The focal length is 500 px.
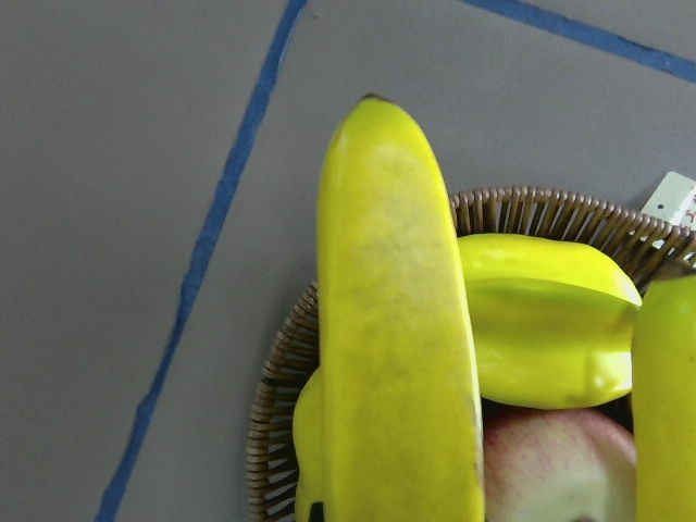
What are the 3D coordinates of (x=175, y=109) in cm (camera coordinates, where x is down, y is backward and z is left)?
(-7.8, -26.2, 9.1)

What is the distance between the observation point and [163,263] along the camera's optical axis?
260 mm

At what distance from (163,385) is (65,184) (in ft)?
0.384

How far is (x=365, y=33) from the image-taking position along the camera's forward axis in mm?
260

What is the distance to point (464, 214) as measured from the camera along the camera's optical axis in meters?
0.212

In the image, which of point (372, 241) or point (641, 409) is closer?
point (372, 241)

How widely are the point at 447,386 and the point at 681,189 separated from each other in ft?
0.685

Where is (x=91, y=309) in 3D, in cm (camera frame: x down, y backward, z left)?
(2.6, -26.1, 13.4)

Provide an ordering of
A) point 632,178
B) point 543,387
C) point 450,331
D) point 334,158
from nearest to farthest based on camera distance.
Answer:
point 450,331
point 334,158
point 543,387
point 632,178

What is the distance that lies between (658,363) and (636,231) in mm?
78

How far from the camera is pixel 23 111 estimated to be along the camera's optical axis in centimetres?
26.5

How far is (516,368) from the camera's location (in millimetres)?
182

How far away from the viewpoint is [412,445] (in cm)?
10.7

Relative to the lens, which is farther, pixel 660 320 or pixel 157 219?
pixel 157 219

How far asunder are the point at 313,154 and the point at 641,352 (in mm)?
172

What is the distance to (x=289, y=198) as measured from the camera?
259 mm

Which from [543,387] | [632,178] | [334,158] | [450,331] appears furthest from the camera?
[632,178]

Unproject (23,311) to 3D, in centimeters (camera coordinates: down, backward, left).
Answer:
(2.7, -26.2, 17.0)

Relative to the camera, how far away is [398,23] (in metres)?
0.260

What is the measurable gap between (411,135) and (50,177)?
216mm

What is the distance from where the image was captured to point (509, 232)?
0.217 meters

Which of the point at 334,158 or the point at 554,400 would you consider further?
the point at 554,400

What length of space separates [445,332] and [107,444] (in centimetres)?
22.1
